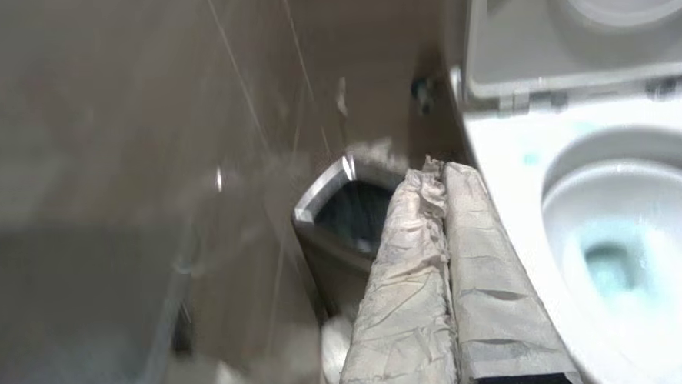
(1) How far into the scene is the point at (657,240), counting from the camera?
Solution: 65.8 centimeters
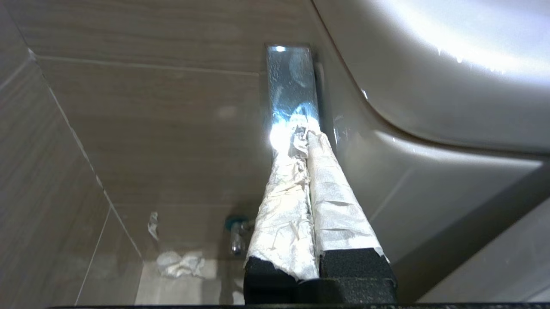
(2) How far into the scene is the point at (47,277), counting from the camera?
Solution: 35.1 centimeters
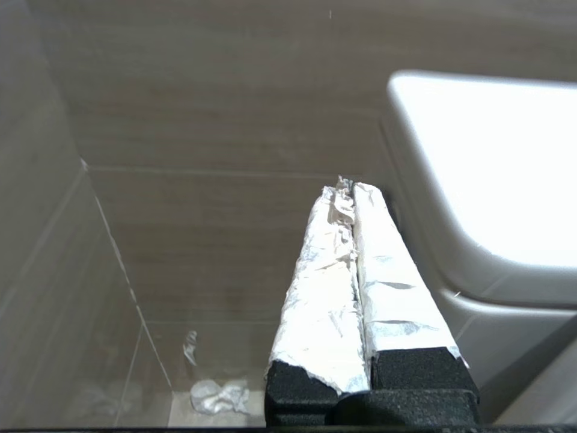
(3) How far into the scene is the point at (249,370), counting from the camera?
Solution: 76.0 centimeters
